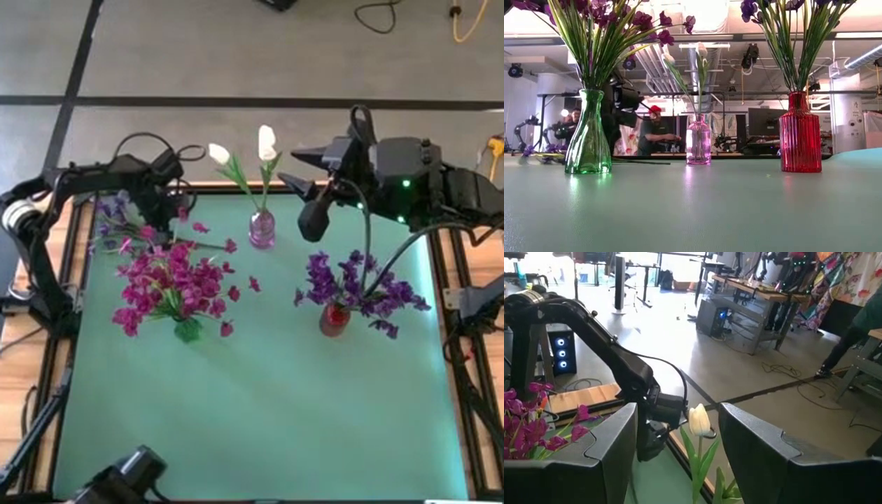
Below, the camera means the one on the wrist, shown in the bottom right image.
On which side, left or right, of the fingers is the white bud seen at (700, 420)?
Right
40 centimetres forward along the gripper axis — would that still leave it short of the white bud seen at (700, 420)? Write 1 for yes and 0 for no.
0
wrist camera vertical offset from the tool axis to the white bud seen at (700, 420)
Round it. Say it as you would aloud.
Down thirteen centimetres
